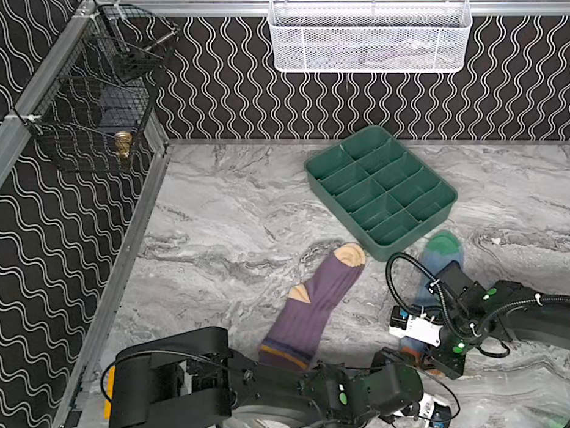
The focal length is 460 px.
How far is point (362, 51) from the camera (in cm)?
97.8
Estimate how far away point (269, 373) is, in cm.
52.8
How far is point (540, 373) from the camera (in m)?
0.859
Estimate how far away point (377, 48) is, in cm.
98.2
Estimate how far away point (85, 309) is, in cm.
93.7
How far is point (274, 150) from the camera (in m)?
1.219
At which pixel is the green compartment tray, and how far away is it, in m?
(376, 186), 1.054 m
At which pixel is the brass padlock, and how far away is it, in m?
(123, 139), 0.832 m
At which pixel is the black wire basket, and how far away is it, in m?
(92, 102), 0.957 m
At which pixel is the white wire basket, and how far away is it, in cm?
(432, 36), 87.4 cm
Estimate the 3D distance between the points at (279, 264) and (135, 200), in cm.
43.8
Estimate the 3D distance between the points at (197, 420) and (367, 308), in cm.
53.9
